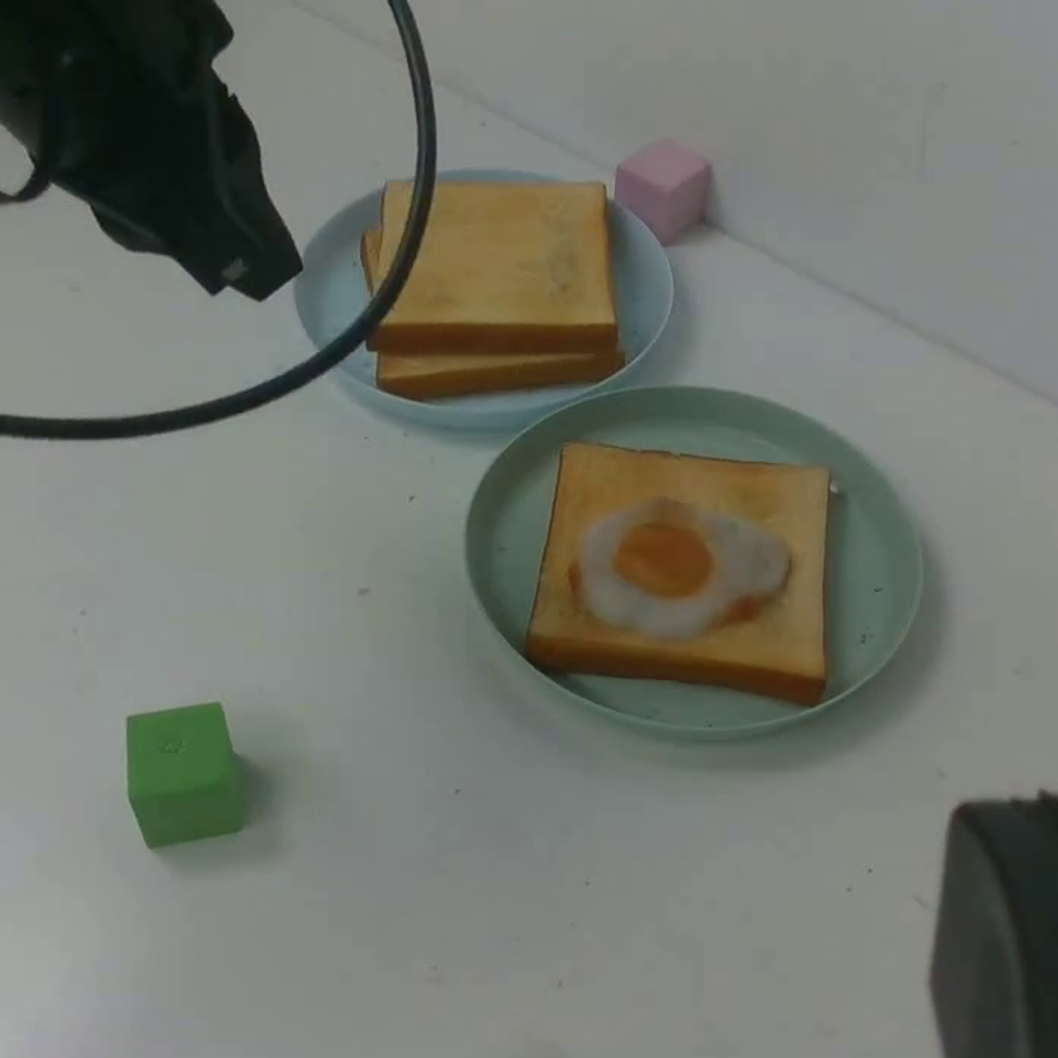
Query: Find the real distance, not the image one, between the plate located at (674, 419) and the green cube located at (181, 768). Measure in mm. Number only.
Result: 280
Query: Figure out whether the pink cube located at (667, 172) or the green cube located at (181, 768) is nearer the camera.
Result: green cube
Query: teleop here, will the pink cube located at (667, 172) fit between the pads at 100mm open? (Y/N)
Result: Y
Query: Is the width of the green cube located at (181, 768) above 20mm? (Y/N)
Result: Y
